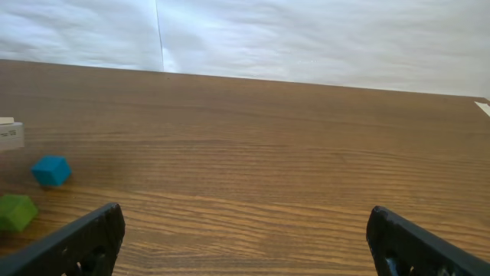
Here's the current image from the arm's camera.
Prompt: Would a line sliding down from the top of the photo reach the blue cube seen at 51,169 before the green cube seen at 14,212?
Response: yes

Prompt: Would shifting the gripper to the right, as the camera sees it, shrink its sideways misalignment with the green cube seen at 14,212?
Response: no

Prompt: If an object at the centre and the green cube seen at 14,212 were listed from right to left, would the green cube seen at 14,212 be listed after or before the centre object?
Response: after

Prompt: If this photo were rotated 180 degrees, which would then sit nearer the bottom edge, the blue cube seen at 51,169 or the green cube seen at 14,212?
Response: the blue cube

